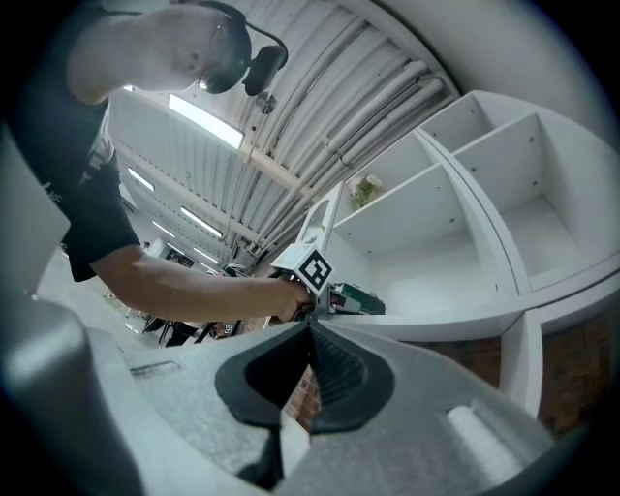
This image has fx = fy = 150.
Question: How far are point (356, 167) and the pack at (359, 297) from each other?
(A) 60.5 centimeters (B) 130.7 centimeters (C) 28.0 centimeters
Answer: B

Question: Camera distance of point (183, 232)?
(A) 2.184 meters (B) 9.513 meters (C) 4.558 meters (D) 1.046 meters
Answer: C

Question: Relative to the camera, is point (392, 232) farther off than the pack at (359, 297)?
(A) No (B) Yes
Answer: B

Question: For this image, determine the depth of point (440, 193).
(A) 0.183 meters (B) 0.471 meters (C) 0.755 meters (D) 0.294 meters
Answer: D

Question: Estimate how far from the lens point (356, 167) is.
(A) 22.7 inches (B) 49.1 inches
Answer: B

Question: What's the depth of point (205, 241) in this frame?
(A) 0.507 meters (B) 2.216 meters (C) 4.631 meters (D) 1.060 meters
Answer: C

